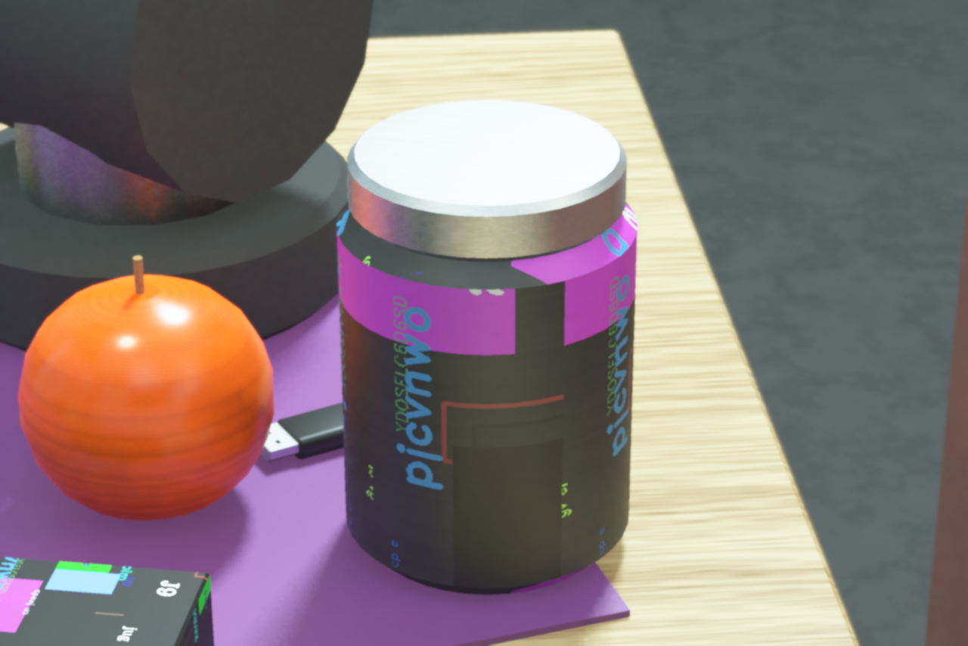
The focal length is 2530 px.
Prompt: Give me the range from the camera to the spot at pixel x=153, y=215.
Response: ~77.4 centimeters

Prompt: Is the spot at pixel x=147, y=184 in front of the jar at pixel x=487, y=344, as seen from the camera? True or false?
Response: False

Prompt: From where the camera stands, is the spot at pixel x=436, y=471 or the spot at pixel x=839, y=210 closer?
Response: The spot at pixel x=436, y=471

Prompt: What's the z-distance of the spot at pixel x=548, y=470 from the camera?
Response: ~63.5 centimeters

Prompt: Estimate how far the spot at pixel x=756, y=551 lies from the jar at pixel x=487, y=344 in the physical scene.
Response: ~11.1 centimeters

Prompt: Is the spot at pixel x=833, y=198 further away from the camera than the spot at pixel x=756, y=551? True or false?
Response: True

